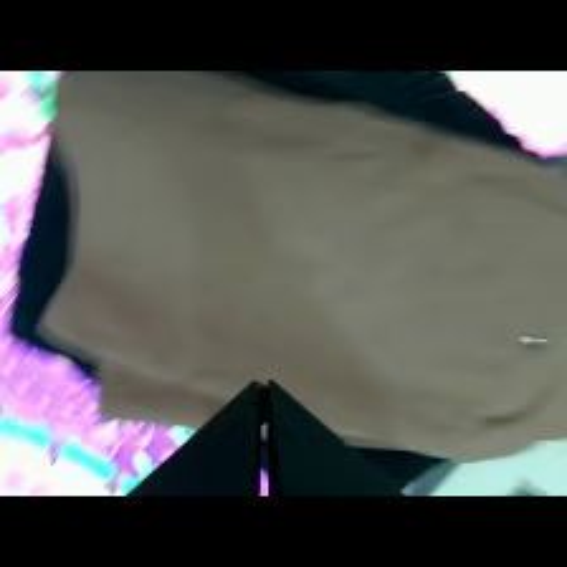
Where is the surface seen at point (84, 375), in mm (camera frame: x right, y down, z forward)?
(-143, 54, 516)

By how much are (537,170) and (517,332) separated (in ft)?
0.40

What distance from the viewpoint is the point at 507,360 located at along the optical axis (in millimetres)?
462

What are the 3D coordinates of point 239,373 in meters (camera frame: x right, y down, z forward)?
(-0.006, 0.047, 0.469)

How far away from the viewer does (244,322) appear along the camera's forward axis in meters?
0.46

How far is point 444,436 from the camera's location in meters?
0.47

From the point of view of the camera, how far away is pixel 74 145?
43.3cm

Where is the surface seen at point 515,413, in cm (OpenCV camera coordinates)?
(21.5, 7.9, 46.5)

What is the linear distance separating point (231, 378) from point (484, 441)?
0.696ft

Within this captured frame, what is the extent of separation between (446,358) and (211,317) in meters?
0.19

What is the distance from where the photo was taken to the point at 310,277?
444 mm

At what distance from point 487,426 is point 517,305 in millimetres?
101

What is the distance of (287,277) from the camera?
445 millimetres

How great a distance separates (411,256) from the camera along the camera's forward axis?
0.44 metres

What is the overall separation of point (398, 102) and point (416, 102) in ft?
0.04

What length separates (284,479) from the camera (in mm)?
116

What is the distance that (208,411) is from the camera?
1.549 ft
